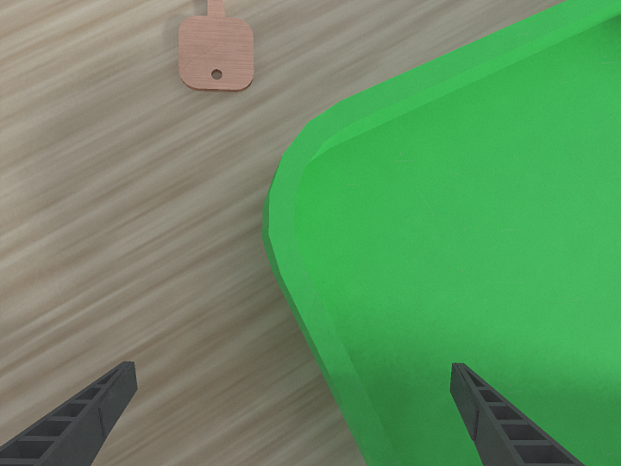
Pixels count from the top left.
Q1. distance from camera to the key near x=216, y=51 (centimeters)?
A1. 17.2 centimeters

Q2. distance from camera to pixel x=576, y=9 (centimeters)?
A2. 15.7 centimeters

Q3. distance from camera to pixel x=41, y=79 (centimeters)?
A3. 16.5 centimeters

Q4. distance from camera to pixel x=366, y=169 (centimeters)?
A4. 17.9 centimeters

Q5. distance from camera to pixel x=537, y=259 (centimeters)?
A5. 18.9 centimeters

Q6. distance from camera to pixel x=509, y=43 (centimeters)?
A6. 15.2 centimeters

